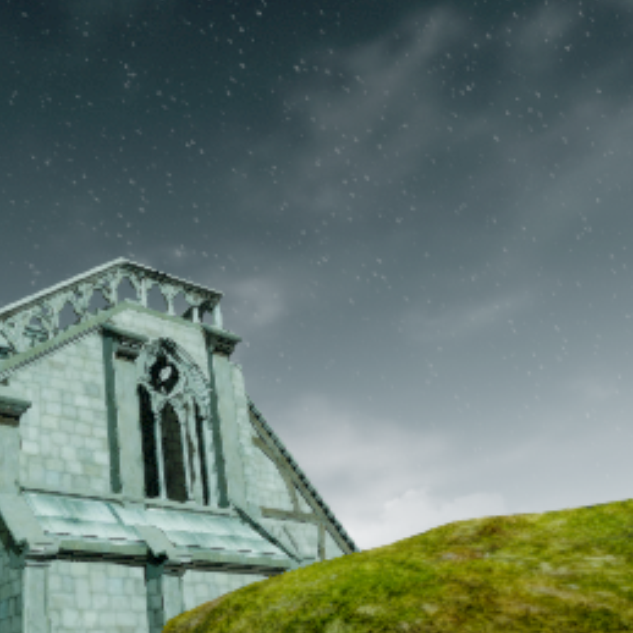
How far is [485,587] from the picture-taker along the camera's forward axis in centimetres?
395

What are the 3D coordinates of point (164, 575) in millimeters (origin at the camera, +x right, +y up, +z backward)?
(-3048, -5259, -14919)

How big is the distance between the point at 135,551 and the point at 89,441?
3081 mm

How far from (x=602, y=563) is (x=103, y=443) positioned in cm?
1452

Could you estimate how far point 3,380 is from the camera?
52.4 ft

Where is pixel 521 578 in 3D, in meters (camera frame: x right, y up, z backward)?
(1.00, -1.34, -4.06)

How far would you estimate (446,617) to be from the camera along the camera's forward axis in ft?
12.0

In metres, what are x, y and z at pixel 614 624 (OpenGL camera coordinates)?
(1.21, -1.32, -3.44)

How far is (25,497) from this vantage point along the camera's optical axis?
14.6 metres

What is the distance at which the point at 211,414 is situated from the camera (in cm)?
2011

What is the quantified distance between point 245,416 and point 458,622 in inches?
858

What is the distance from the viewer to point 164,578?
14889 mm

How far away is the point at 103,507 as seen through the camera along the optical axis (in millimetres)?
15848

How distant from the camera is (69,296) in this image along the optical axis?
18.3 metres

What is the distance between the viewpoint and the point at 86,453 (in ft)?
54.9
